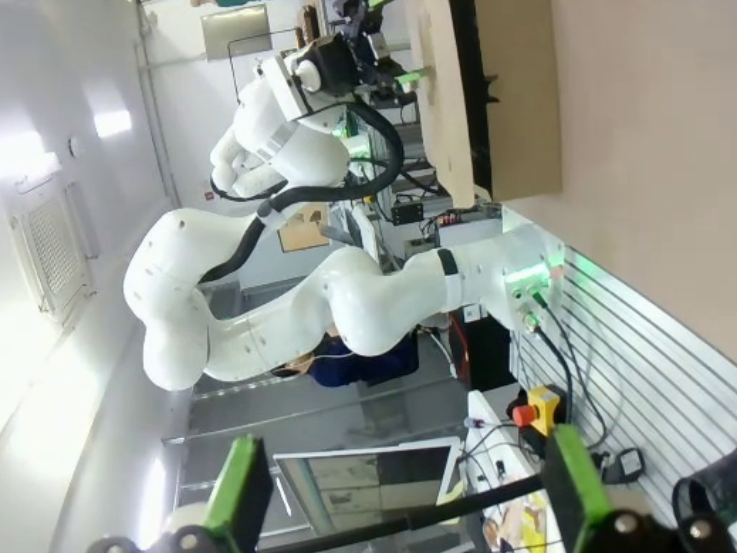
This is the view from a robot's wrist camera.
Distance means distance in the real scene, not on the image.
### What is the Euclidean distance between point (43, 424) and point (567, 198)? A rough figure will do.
2.7 m

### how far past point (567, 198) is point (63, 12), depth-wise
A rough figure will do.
2.7 m

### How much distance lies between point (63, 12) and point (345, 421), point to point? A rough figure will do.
4.1 m

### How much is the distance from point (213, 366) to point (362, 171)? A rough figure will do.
1.8 m

